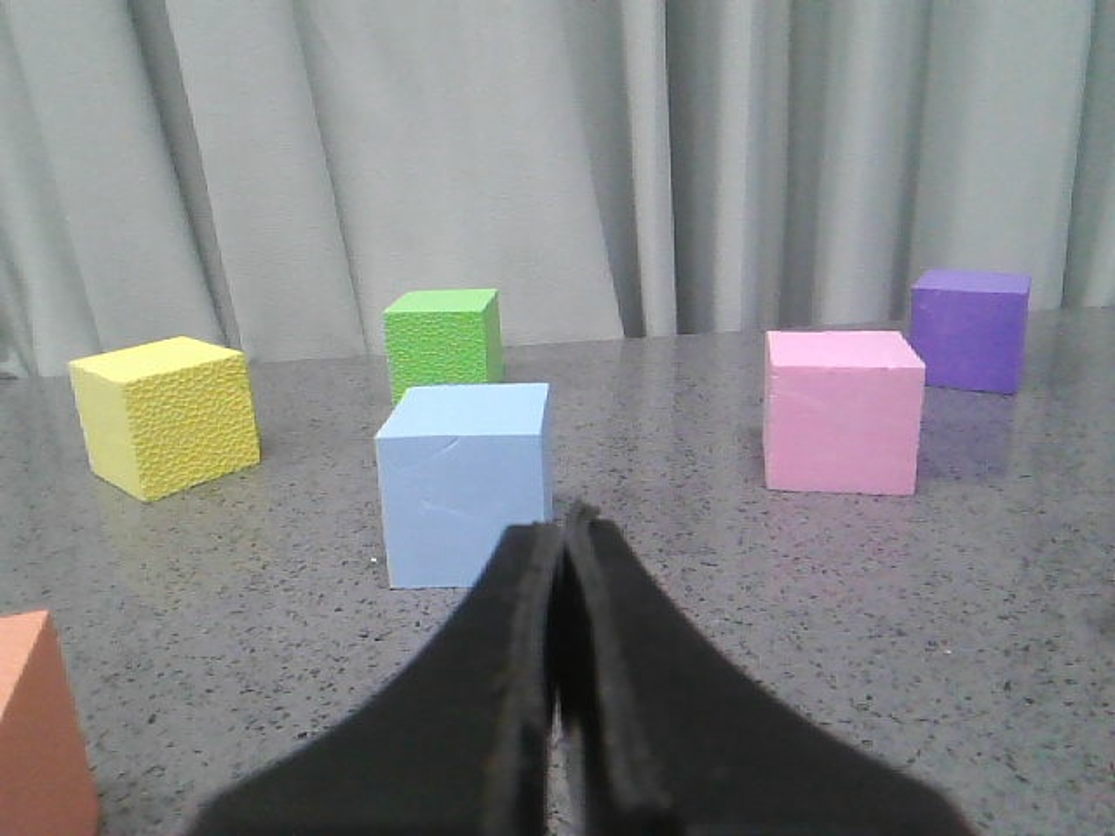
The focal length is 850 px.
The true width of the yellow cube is 85 millimetres.
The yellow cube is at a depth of 403 millimetres.
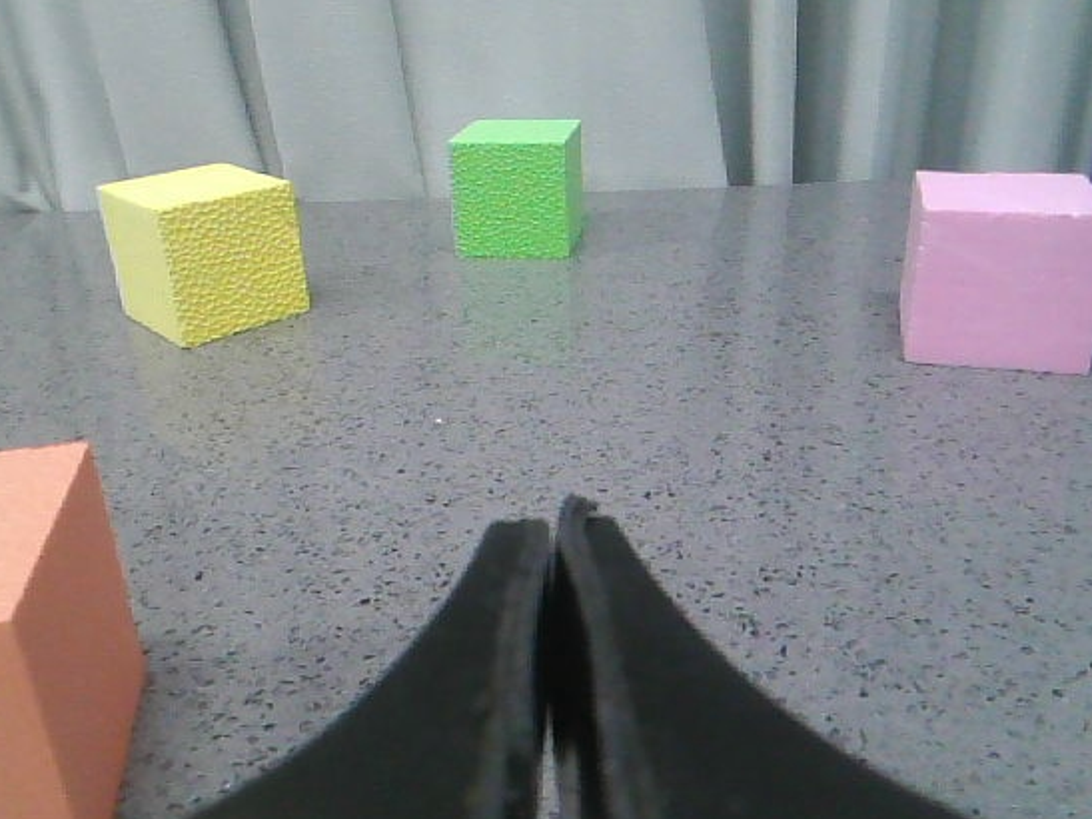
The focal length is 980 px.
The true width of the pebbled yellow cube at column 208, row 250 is 83 millimetres.
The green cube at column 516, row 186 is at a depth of 492 millimetres.
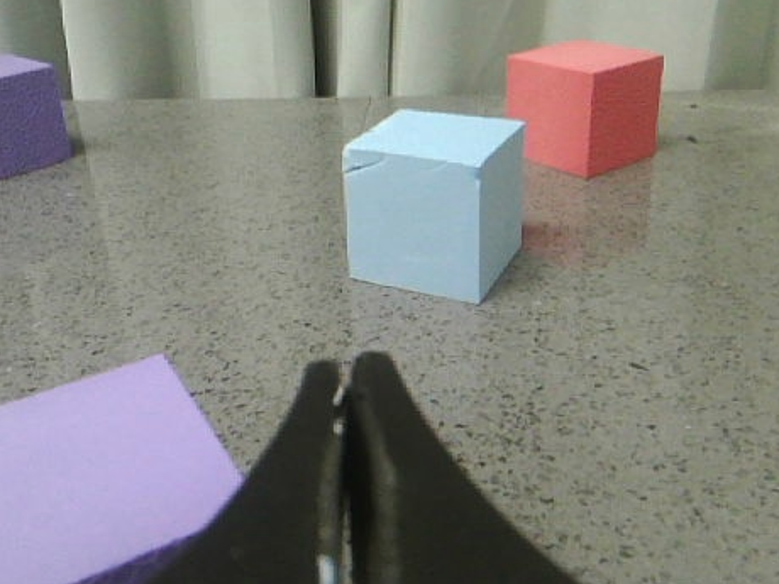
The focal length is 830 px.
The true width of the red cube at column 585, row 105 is 84 millimetres.
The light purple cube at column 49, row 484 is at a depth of 162 millimetres.
